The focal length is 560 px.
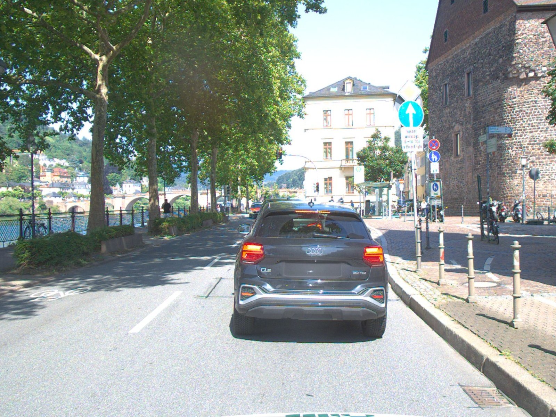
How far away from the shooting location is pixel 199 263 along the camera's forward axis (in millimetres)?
14101

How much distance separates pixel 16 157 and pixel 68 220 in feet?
12.2

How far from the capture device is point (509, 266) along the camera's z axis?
10.8 metres

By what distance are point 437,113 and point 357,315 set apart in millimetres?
50740

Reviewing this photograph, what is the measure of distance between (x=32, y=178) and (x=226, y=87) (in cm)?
1612

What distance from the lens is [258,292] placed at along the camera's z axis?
19.8ft

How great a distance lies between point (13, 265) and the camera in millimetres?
14605

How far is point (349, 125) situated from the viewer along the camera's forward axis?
229 ft

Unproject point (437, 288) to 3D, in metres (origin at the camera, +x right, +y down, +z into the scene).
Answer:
(2.50, 1.19, 8.69)

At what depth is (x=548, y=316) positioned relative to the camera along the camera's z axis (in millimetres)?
6329

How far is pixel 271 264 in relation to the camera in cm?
605

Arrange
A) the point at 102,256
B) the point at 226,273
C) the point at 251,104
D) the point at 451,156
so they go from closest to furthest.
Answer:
the point at 226,273 → the point at 102,256 → the point at 251,104 → the point at 451,156

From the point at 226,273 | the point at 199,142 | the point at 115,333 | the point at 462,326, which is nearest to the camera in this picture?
the point at 462,326

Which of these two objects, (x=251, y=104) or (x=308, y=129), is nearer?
(x=251, y=104)

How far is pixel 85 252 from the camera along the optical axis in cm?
1591

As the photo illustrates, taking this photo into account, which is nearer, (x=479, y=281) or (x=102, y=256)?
(x=479, y=281)

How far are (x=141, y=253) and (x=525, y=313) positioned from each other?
47.2ft

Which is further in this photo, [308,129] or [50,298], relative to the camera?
[308,129]

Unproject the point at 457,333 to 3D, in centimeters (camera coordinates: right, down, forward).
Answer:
(200, 132, 618)

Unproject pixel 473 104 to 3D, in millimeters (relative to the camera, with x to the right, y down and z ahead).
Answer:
(16219, -8250, 46003)

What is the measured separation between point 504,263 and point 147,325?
745 centimetres

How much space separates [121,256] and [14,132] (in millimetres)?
10118

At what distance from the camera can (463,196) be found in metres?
48.0
